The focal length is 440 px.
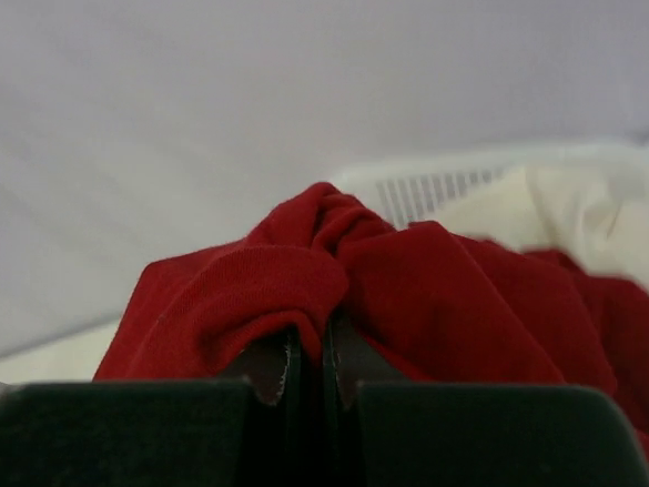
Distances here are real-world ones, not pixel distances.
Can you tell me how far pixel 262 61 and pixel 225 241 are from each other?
215 millimetres

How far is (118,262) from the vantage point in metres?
0.49

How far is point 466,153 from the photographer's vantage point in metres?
0.38

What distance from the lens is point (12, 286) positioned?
1.672 feet

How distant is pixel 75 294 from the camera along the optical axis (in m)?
0.53

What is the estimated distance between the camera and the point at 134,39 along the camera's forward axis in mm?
303

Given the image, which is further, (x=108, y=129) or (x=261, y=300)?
(x=108, y=129)

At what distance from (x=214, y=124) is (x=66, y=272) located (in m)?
0.28

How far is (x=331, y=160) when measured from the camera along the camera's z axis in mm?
405

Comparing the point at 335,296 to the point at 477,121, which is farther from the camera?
the point at 477,121

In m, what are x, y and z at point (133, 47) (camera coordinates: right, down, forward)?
(-0.136, -0.140, 0.308)

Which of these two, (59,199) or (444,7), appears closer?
(444,7)

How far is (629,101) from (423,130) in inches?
7.25

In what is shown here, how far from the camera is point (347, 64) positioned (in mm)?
334

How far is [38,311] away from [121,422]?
2.095ft

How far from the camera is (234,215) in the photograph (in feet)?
1.48

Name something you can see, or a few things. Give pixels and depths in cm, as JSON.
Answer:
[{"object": "pale cloth", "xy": [580, 210], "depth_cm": 26.4}]

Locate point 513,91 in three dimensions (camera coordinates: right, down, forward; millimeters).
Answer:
(158, -127, 366)
